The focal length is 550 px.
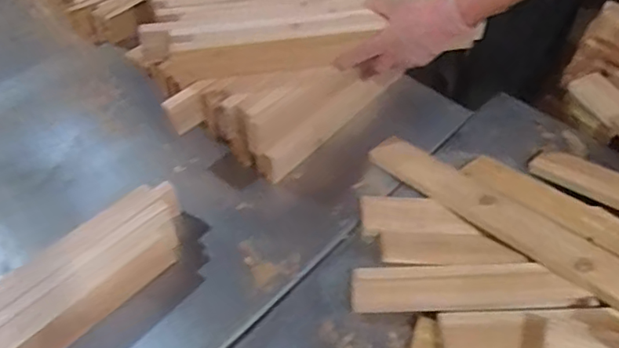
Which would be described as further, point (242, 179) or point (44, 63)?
point (44, 63)

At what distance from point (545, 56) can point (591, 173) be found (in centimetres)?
52.8

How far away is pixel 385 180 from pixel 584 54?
54.8cm

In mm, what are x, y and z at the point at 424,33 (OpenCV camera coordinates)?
(176, -214, 820)

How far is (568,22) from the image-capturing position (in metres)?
1.210

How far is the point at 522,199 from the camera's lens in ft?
2.625

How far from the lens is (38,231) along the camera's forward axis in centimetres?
83.1

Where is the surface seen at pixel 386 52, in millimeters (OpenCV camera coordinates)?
(121, -190, 849)

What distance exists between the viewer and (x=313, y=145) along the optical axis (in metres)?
0.899

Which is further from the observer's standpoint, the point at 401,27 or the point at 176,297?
the point at 401,27

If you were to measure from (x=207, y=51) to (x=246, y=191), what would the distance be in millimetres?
219

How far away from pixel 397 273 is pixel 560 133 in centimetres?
45.7

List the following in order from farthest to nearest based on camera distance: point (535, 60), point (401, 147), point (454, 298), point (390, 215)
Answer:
point (535, 60)
point (401, 147)
point (390, 215)
point (454, 298)

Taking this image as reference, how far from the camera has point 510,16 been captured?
1.206m

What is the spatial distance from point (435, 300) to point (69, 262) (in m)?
0.464

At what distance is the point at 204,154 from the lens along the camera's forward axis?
2.962ft

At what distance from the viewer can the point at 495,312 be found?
0.675m

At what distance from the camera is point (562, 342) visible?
596mm

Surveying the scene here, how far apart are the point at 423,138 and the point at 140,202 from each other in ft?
1.556

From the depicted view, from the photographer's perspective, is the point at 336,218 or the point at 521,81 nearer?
the point at 336,218

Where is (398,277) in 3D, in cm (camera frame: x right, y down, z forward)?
(11.7, 13.6, 72.2)

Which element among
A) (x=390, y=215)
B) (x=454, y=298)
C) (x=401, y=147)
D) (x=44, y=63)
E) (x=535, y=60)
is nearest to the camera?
(x=454, y=298)

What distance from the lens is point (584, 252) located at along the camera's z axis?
69.3cm
